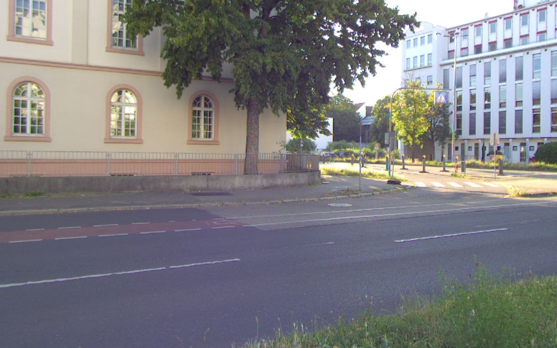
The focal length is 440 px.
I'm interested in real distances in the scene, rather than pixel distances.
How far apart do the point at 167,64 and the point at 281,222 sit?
10670 mm

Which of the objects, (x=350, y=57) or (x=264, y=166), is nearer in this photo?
(x=350, y=57)

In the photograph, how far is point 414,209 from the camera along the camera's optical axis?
1192cm

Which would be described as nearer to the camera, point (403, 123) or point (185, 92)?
point (185, 92)

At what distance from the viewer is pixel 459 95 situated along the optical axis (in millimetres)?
67117

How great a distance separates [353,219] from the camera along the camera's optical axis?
33.0 feet

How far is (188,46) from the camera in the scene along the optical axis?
47.2ft

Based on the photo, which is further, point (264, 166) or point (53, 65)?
point (264, 166)

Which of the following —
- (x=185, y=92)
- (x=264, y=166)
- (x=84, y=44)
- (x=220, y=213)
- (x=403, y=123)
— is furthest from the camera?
(x=403, y=123)

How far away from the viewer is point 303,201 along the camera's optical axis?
14.4 metres

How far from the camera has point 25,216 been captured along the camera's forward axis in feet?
34.8

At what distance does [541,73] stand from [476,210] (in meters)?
55.8

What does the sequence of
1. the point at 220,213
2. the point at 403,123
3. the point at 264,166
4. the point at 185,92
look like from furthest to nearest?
the point at 403,123
the point at 264,166
the point at 185,92
the point at 220,213

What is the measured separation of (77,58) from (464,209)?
16.0 meters

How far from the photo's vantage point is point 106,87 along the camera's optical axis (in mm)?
19071

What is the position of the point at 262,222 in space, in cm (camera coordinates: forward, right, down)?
(968, -34, 99)

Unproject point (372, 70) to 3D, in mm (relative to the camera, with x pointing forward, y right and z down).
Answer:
(18461, 4009, -4263)

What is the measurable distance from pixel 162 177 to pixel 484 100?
6211 centimetres

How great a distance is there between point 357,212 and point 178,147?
1184 centimetres

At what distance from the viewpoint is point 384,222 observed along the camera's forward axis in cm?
951

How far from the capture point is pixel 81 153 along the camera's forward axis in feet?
61.9

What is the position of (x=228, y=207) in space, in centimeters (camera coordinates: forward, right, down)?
(1252, -139, 90)

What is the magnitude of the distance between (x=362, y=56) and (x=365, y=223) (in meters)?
10.2
